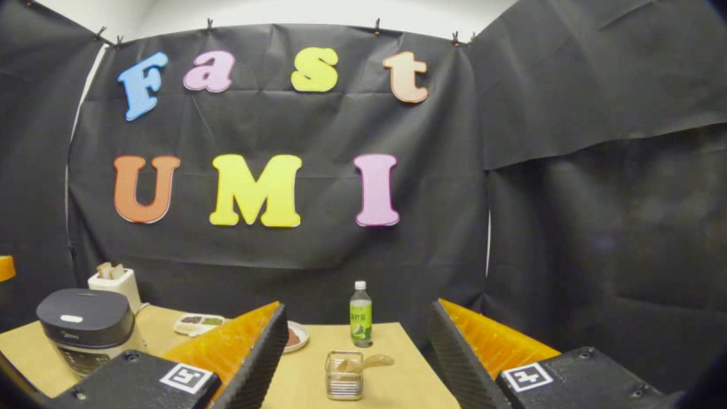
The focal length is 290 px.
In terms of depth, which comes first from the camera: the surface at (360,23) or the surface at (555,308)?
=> the surface at (555,308)
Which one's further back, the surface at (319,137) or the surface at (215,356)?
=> the surface at (319,137)
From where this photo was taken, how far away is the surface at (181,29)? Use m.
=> 0.929 m
